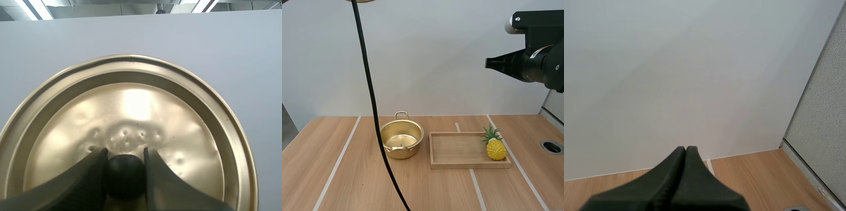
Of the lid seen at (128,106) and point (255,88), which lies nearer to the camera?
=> It's the lid seen at (128,106).
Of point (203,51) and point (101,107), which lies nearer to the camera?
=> It's point (101,107).
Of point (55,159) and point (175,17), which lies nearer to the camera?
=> It's point (55,159).
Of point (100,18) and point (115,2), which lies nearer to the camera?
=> It's point (100,18).
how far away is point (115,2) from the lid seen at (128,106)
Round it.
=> ~120 centimetres
